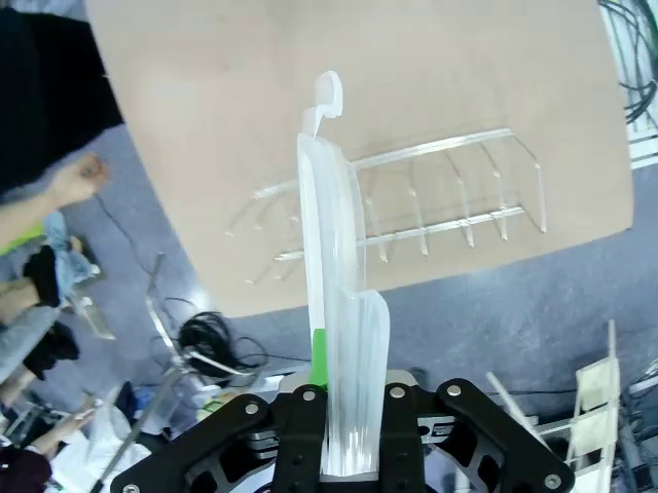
Please verify whether the lens is less than 0.8 meters from point [462, 354]. Yes or no?
no
Tell me if point [308, 447] is nearer to the camera than 0.05 meters. Yes or no?
no
Guess how far point [89, 420] is from the lens. Tell me briefly.
2.76 meters, roughly.
Would you say point [419, 128] or point [148, 237] is farther from the camera? Answer in a sentence.
Point [148, 237] sits farther back.
